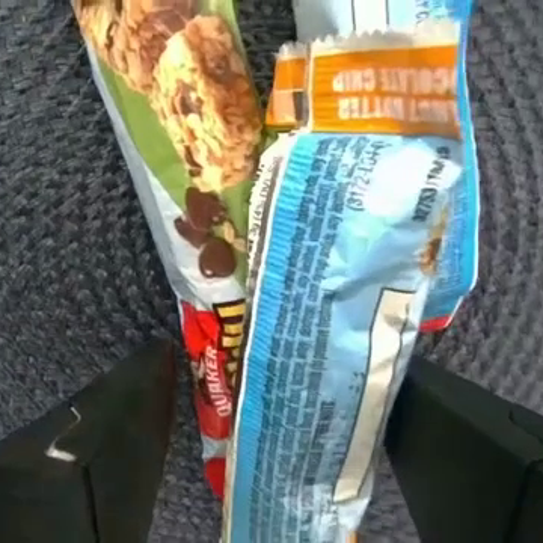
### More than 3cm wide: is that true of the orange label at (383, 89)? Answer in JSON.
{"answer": false}

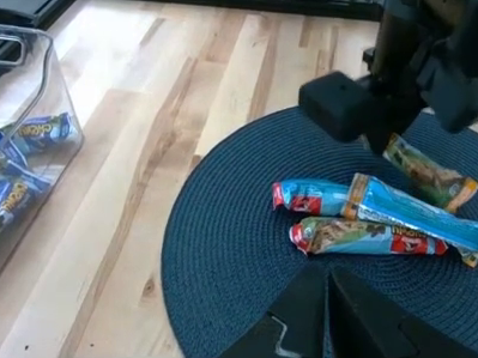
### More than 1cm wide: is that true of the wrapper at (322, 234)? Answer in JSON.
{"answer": true}

